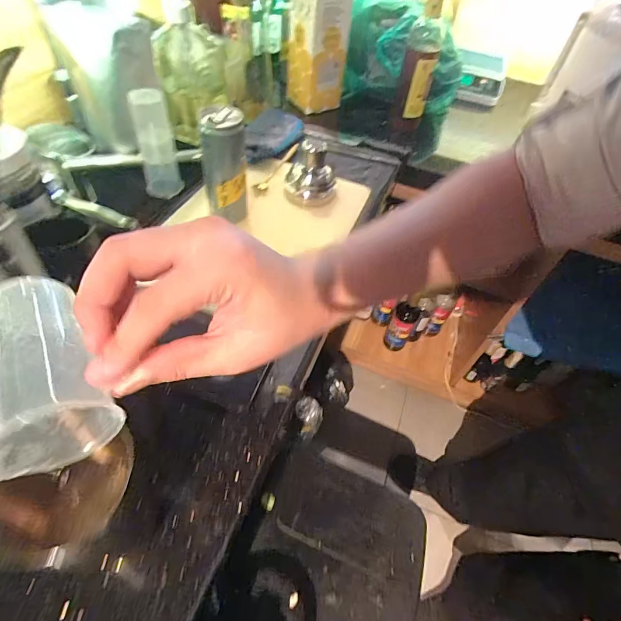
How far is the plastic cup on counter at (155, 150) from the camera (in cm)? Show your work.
Edges: (143, 88), (168, 199)
Physical span: about 16.5 cm
Span in the image = sqrt((168 - 143)^2 + (199 - 88)^2) = 114 px
Focal length: about 380 px
Distance = focal length * physical span / span in the image = 380 * 16.5 / 114 = 55.0 cm
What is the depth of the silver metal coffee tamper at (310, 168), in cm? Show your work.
Edges: (309, 137), (309, 207)
Physical span: about 10.8 cm
Span in the image = 207 - 137 = 70 px
Distance = focal length * physical span / span in the image = 380 * 10.8 / 70 = 58.6 cm
